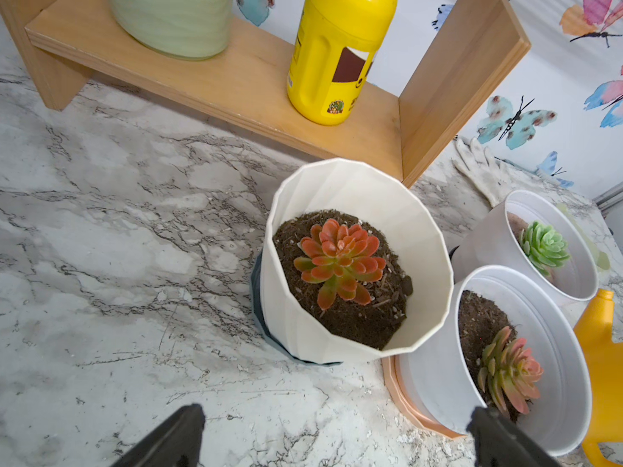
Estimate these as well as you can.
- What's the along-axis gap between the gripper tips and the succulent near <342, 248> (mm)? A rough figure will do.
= 120
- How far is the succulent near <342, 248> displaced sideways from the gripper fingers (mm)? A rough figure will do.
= 4 right
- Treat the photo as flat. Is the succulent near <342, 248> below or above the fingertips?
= above
